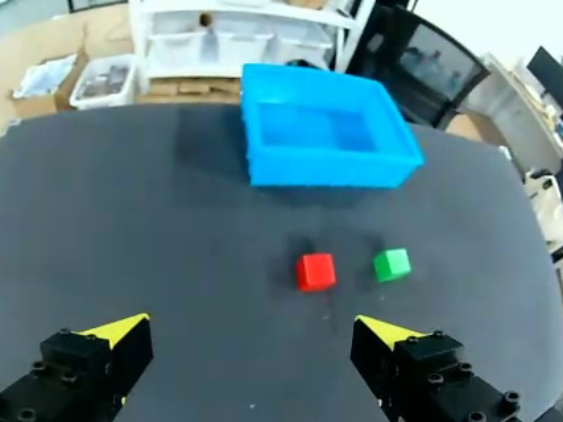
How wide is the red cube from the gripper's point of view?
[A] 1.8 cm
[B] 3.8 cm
B
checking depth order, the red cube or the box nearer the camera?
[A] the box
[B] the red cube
B
